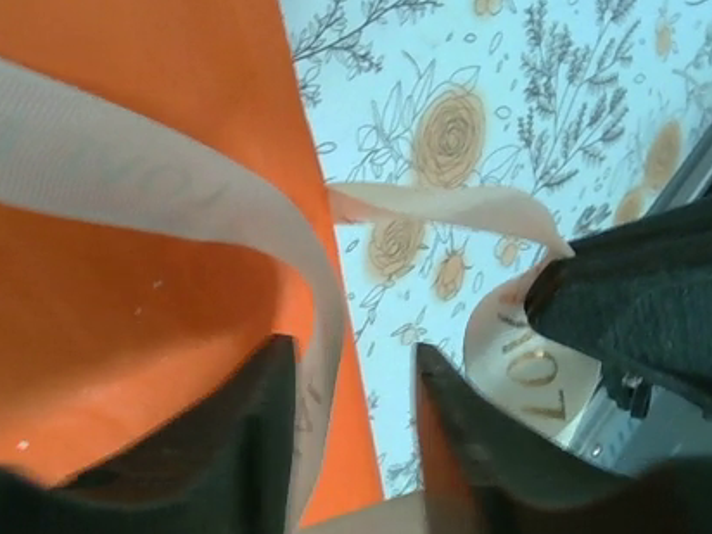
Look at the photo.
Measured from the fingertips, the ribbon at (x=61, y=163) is seven centimetres away.
